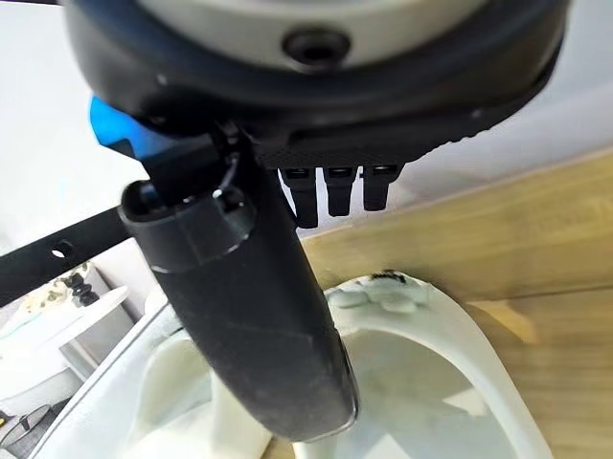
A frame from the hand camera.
**Judge whether the spot at (124, 436) lies more than 500 millimetres away from the camera.
1. No 2. Yes**
1.

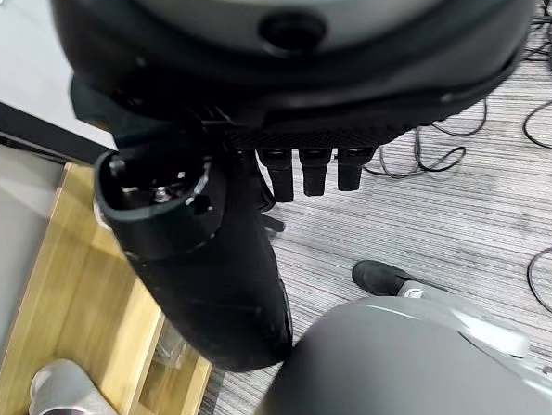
**Judge whether the spot at (360, 292) lies more than 900 millimetres away from the camera.
1. Yes 2. No**
2.

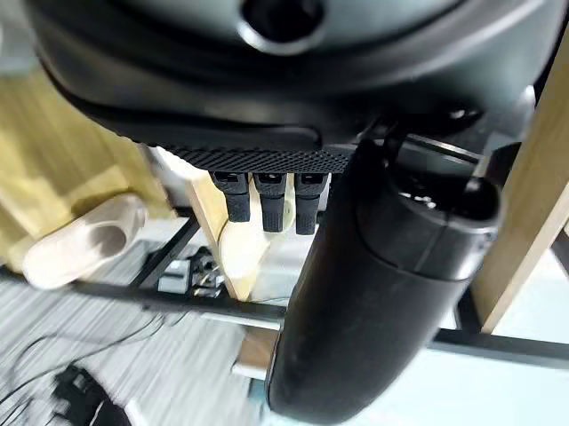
**Judge whether the spot at (383, 346) lies more than 40 millimetres away from the camera.
1. No 2. Yes**
2.

